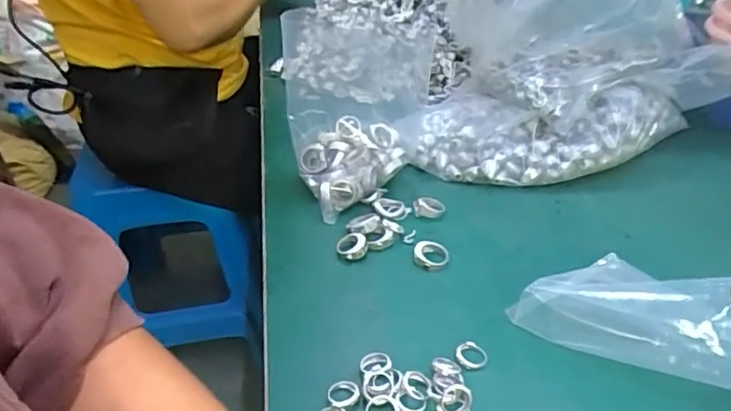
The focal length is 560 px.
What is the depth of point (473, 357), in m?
0.396
